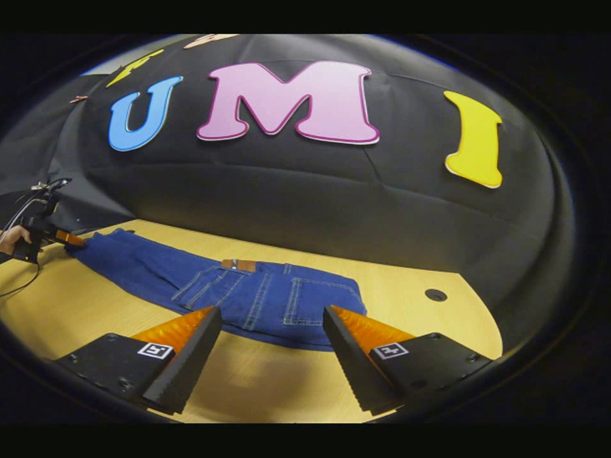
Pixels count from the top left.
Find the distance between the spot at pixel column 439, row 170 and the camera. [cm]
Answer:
About 34.5 cm
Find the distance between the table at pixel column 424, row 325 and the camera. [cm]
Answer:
About 27.6 cm
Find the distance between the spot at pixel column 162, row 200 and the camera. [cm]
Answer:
About 48.9 cm
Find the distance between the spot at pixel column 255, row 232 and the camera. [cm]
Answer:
About 49.7 cm
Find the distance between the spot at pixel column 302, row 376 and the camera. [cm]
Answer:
About 17.2 cm
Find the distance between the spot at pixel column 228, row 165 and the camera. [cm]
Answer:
About 40.5 cm
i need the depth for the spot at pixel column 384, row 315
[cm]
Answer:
About 30.4 cm
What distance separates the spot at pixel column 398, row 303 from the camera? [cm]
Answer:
About 33.7 cm
